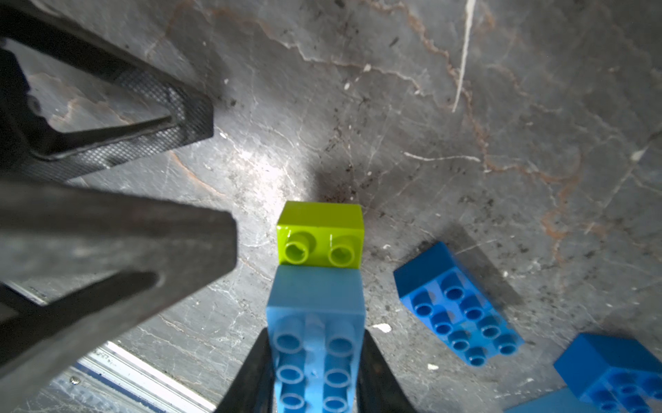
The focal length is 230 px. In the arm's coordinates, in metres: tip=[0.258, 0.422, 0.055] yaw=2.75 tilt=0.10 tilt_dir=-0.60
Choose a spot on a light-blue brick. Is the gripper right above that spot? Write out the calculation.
Light-blue brick: at (314, 296)
Where the gripper would land: (321, 339)
Offset right in the image ≈ -0.003 m
Offset up in the image ≈ 0.027 m
Image right, in the arm's axes = (cos(yaw), sin(yaw)) = (cos(2.75), sin(2.75)) = (-0.924, 0.382)
Image up, in the arm's axes = (-sin(yaw), cos(yaw)) = (-0.382, -0.924)
Move = offset right × image right + offset up × image up = -0.003 × (-0.924, 0.382) + 0.027 × (-0.382, -0.924) = (-0.008, -0.026) m
Target = tip + move = (0.258, 0.422) + (-0.008, -0.026) = (0.250, 0.396) m
Length of the move = √((-0.008)² + (-0.026)²) = 0.027 m
Lined up (within 0.02 m)? 0.027 ≥ 0.02, so no
